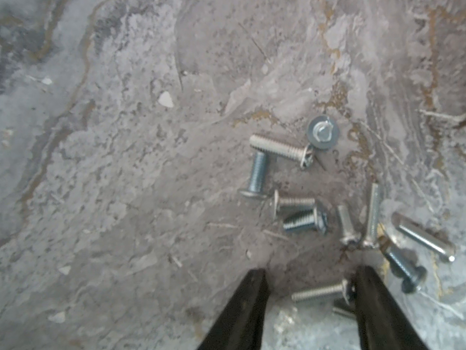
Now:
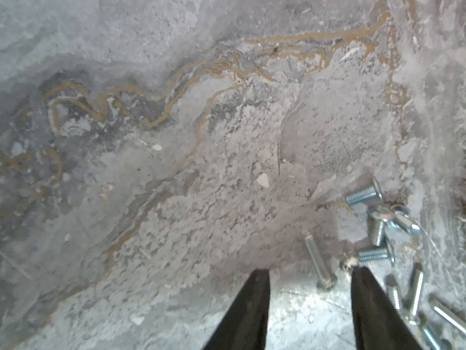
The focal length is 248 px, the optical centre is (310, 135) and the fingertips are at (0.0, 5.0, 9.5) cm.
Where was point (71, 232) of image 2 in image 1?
out of view
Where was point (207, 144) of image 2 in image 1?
[97, 68]
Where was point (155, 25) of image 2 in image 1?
out of view
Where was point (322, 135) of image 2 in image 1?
[225, 34]
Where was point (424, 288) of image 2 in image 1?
[385, 206]
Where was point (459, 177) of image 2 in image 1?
[413, 57]
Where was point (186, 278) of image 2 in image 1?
[104, 221]
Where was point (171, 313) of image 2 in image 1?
[96, 259]
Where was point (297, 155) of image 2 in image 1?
[200, 63]
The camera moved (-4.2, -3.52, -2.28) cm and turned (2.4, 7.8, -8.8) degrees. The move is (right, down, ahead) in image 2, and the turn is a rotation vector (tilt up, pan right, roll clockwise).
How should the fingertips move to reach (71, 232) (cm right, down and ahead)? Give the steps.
Match in image 1: out of view, so can't triangulate
Depth ≈ 9.8 cm
Right of the camera ≈ -9.5 cm
Down from the camera ≈ 3.6 cm
From the fingertips = (right, down, depth) − fingertips = (-9.5, 3.6, 9.8) − (0.0, 5.0, 9.5) = (-9.5, -1.4, 0.3) cm
Would the fingertips close on that exact spot? no
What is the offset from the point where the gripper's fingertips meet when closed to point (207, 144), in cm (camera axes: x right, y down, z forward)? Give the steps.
Match in image 1: (97, 68)
Lens distortion: small
Without the rotation = (97, 68) rotated by (-2.4, -7.8, 8.8) degrees = (49, 32)
Shift in x = 49 − 207 = -158 px
Pixels from centre = 49 − 310 = -261 px
Depth = (focal length × move right − pixels from centre × move ahead) ÷ shift = (248 × (-4.2) − (-261) × (-2.28)) ÷ (-158) = (-1041.6 − 595.08) ÷ (-158) = -1636.68 ÷ (-158) = 10.4 cm
Right of the camera = (x − centre x) × depth ÷ focal length = (207 − 310) × 10.4 ÷ 248 = -4.3 cm
Down from the camera = (y − centre y) × depth ÷ focal length = (144 − 135) × 10.4 ÷ 248 = 0.4 cm
From the fingertips = (right, down, depth) − fingertips = (-4.3, 0.4, 10.4) − (0.0, 5.0, 9.5) = (-4.3, -4.6, 0.9) cm
Would the fingertips close on that exact spot? no
